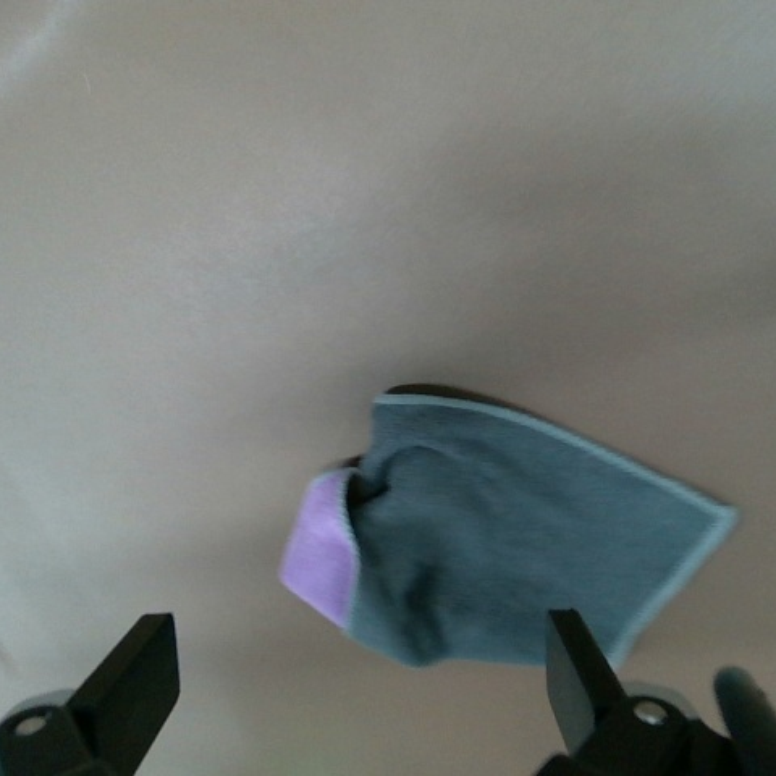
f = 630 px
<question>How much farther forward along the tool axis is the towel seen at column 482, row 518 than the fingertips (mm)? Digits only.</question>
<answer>175</answer>
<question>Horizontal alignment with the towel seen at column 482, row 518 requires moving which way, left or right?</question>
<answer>right</answer>
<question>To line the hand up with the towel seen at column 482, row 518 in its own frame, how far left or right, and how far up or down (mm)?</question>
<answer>right: 55, down: 30</answer>
